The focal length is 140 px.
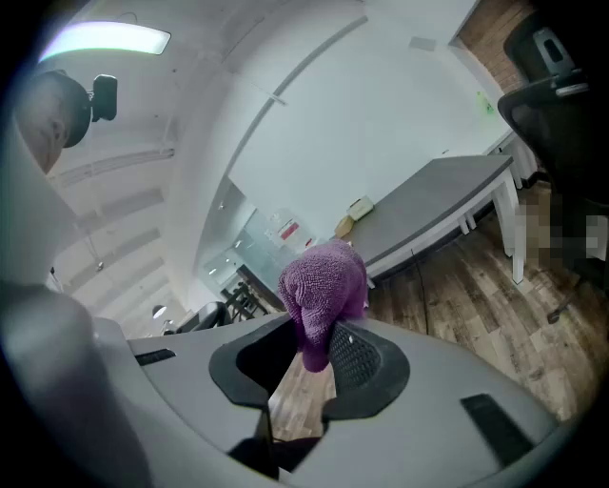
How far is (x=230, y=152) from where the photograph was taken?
1346 millimetres

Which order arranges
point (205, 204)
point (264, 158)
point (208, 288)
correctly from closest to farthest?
point (264, 158) < point (205, 204) < point (208, 288)

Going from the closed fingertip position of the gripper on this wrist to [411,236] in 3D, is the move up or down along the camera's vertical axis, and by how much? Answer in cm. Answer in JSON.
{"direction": "up", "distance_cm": 7.2}

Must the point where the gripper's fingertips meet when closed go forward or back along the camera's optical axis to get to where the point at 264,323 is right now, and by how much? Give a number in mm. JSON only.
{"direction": "back", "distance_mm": 25}

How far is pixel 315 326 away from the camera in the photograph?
0.086 metres

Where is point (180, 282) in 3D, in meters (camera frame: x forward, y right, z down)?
(3.682, -4.283, 1.336)

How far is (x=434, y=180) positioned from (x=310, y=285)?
2.982ft

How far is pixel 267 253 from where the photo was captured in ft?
14.052

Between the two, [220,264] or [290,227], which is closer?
[290,227]

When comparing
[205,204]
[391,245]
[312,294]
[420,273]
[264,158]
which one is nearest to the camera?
[312,294]

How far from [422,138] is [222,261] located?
18.059 ft

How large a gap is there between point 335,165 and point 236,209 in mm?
3620

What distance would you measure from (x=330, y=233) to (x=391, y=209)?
71.4 cm

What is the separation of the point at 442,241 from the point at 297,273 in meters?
1.598

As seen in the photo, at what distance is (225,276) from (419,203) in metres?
5.190

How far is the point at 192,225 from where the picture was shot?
7.188 feet

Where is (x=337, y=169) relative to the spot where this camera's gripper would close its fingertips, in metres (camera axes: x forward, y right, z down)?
(1.034, 0.239, -0.678)

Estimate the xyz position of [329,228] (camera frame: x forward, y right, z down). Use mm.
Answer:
(1413, 195, -138)

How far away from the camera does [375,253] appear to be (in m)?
0.579

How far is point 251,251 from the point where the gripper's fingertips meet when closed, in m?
4.777

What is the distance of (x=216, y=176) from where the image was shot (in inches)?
61.10

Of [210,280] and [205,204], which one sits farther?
[210,280]

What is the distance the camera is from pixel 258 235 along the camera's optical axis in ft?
13.587

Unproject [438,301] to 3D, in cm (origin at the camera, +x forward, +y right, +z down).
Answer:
(77.3, 90.9, 42.3)

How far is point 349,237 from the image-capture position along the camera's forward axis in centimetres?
99.8

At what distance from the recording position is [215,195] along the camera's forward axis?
1701 millimetres

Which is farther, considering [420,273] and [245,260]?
[245,260]
